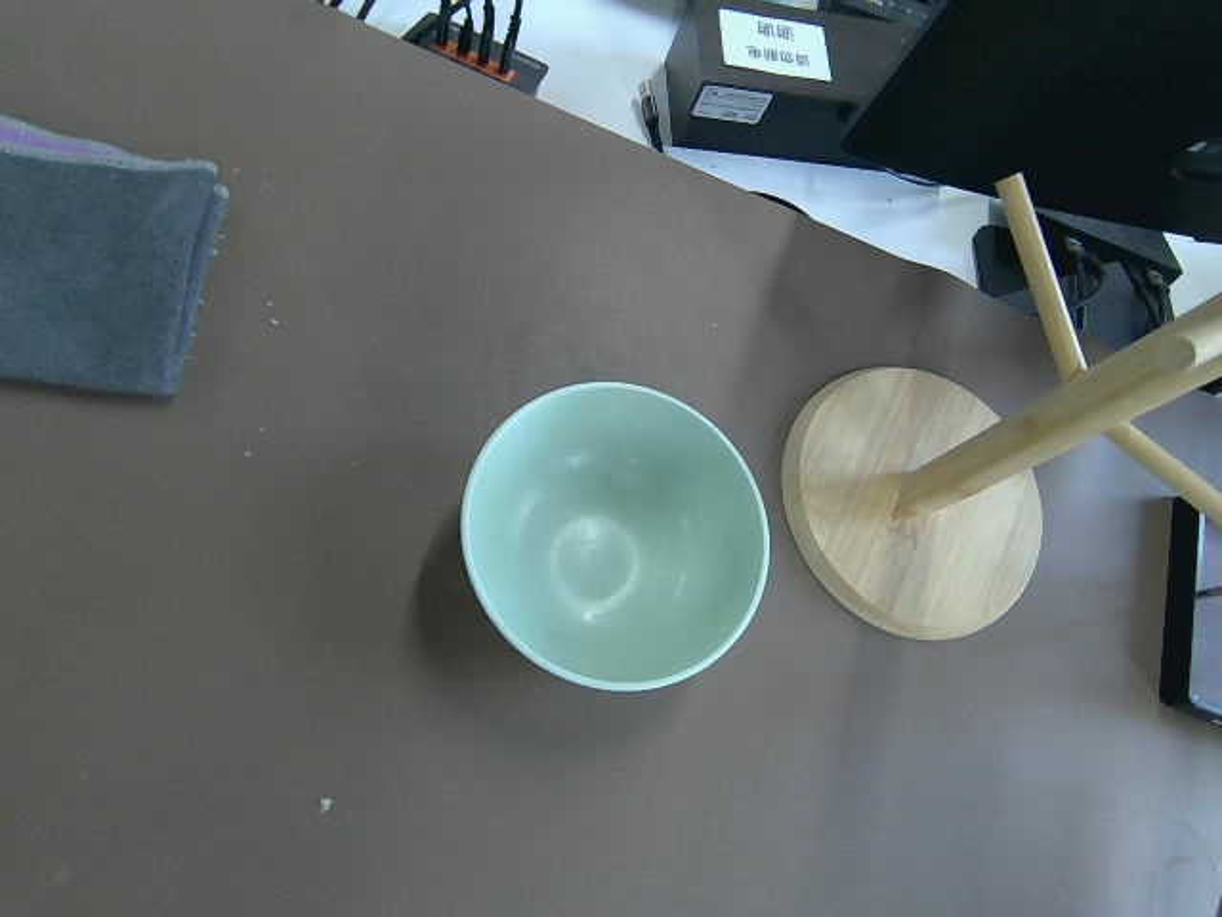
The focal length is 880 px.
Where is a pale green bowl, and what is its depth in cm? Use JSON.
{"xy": [617, 524], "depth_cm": 42.0}
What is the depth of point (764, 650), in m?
0.430
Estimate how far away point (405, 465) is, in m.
0.418
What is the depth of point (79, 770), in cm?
34.5
